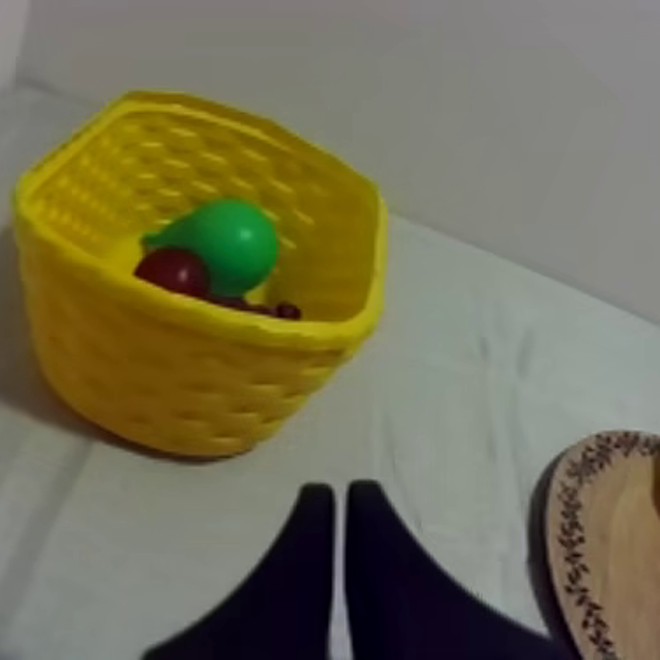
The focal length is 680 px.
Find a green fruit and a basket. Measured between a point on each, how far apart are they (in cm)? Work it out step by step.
Green fruit: at (229, 232), depth ≈ 42.1 cm
Basket: at (186, 373), depth ≈ 29.2 cm
Difference in the image plane ≈ 8.1 cm
Depth difference = 42.1 - 29.2 = 12.9 cm
Straight-line distance = sqrt(difference in the image plane^2 + depth difference^2) = sqrt(8.1^2 + 12.9^2) = 15.2 cm
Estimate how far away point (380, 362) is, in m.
0.472
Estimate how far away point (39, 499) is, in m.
0.297
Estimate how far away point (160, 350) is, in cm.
28.1
